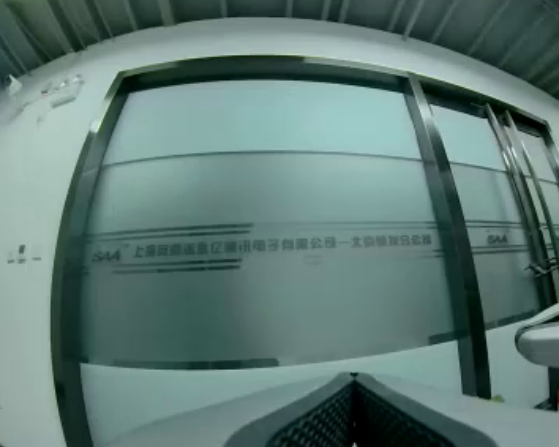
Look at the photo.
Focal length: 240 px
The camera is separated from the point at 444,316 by 0.93 m.
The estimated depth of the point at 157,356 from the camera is 1.02 m.
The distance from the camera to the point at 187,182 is 1.28 m.
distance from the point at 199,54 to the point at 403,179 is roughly 1.59 m
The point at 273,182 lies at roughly 1.24 m from the camera.
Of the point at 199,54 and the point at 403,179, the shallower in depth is the point at 403,179.
